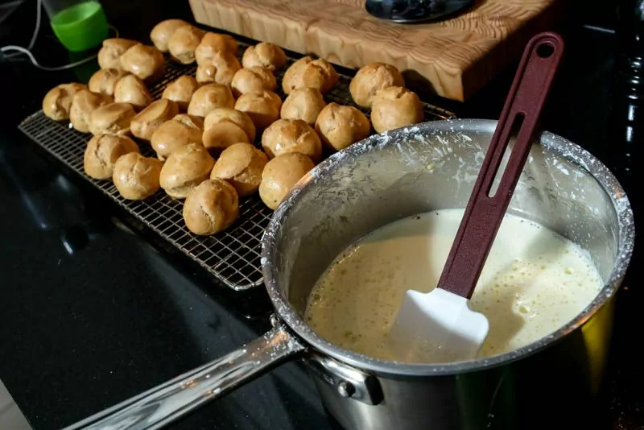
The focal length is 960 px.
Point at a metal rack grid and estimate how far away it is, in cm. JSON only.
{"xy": [167, 210], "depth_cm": 79.4}
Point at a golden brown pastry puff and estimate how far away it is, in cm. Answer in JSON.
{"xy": [291, 139], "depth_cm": 77.9}
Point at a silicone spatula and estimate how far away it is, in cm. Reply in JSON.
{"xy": [478, 225], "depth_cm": 57.1}
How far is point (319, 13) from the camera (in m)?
0.93
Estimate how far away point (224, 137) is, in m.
0.81
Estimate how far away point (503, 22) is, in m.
0.83
